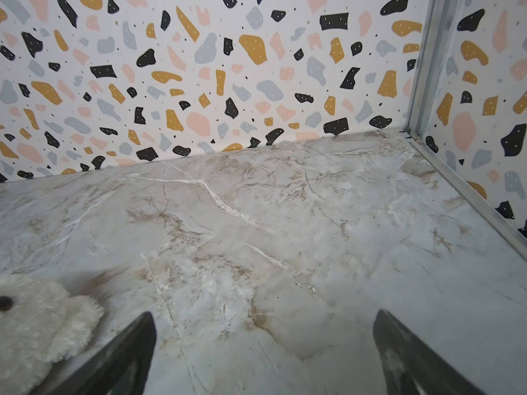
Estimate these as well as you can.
[request] how much do i slide the jaws over and up or down so they're lined up on the teddy bear at pixel column 23, row 325
[reply] 226 mm left, 110 mm down
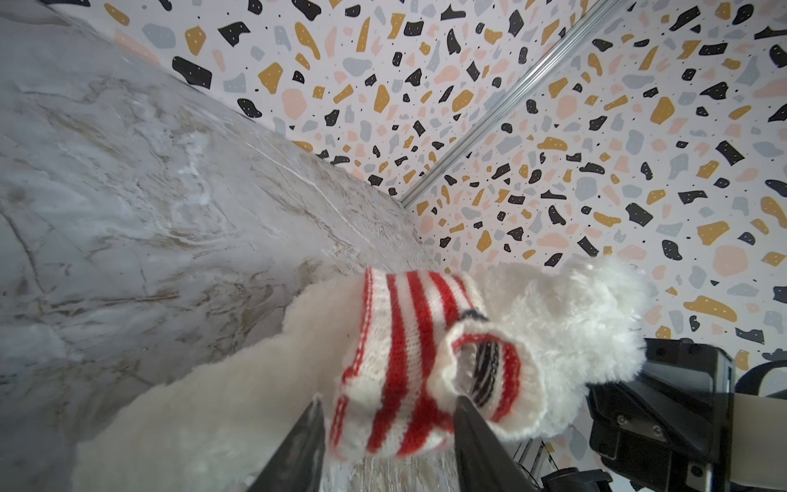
[request] how much do i slide the jaws over and up or down so they're lined up on the striped knit at pixel column 392, row 419
[reply] 2 mm right, 12 mm down
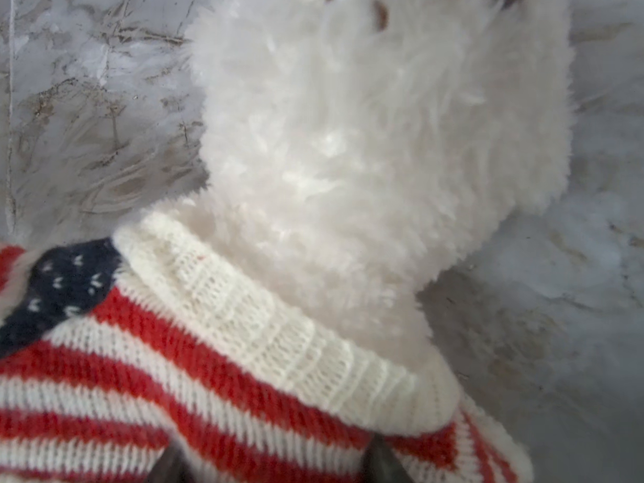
[request] how much do i slide the jaws over and up or down so they're lined up on the teddy bear at pixel column 227, row 333
[reply] 10 mm left, 35 mm up
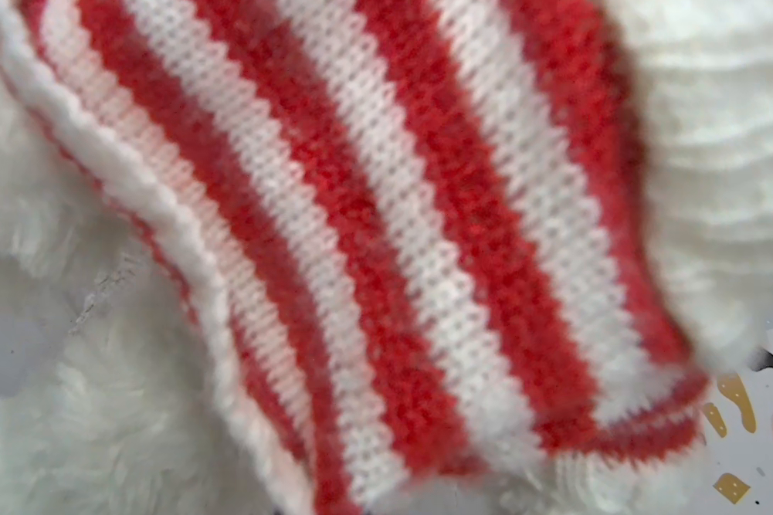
[request] how much do i slide the jaws over and up or down so they're lined up on the teddy bear at pixel column 583, row 45
[reply] 32 mm right, 73 mm up
